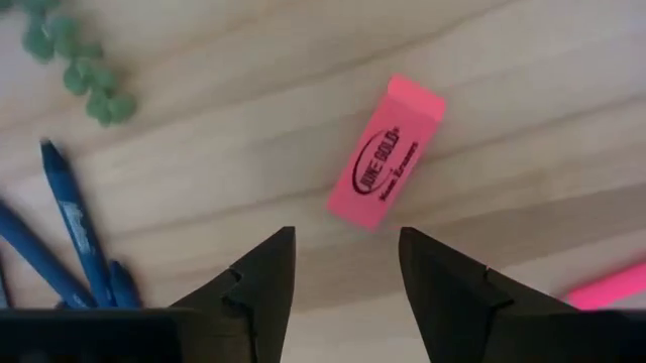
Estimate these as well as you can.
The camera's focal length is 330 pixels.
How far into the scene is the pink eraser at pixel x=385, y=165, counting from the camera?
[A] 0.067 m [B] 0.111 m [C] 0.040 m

[B] 0.111 m

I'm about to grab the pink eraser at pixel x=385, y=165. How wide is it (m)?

0.020 m

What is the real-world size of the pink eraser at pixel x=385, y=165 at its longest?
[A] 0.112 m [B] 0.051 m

[B] 0.051 m

